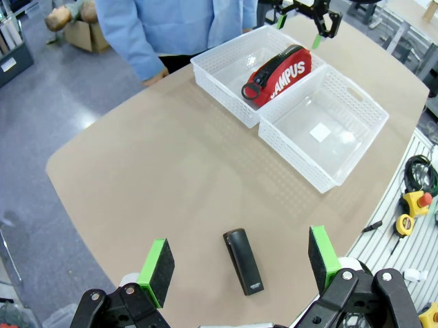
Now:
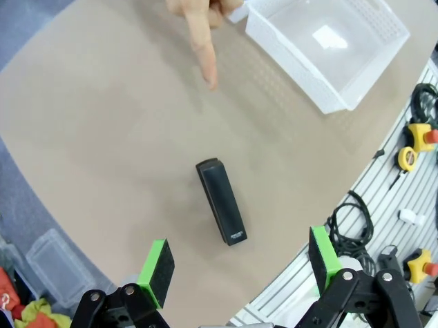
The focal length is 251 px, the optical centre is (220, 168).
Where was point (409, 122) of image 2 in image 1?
[404, 193]
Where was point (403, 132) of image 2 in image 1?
[399, 203]
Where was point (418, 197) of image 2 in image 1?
[421, 257]
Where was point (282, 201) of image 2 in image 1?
[291, 262]
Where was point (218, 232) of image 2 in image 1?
[239, 285]
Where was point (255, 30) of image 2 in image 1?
[265, 133]
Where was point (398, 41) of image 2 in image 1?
[379, 124]
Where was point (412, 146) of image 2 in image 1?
[408, 212]
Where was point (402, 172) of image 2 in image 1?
[401, 237]
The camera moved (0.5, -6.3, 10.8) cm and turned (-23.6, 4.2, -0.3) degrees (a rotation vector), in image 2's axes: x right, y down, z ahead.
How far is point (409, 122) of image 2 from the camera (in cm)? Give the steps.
In image 1: (404, 193)
Lens distortion: too large to triangulate
Depth by eye ≈ 57.7 cm
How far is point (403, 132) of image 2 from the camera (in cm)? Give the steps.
In image 1: (399, 203)
Lens distortion: too large to triangulate
Depth by eye ≈ 57.5 cm
